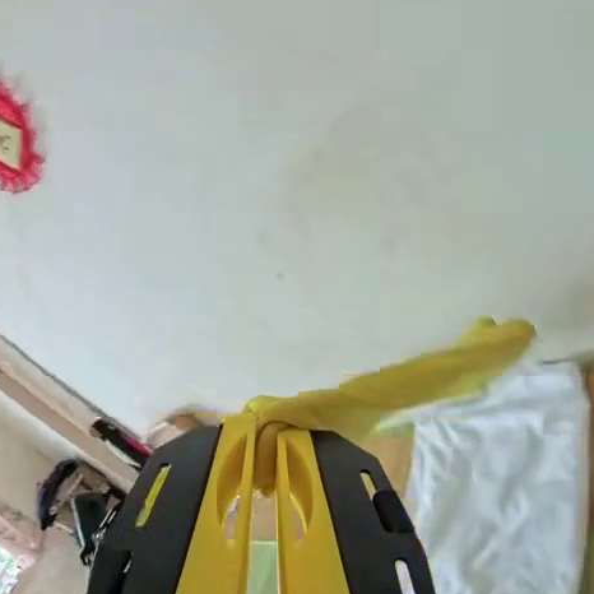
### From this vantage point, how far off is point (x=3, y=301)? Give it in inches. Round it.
39 inches

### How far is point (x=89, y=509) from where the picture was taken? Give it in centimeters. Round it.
181 centimeters

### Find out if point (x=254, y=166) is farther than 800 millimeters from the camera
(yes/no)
no

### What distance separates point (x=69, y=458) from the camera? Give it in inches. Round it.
84 inches

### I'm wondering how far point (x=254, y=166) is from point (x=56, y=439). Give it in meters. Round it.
2.36 meters

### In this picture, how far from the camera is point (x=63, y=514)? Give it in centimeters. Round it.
171 centimeters

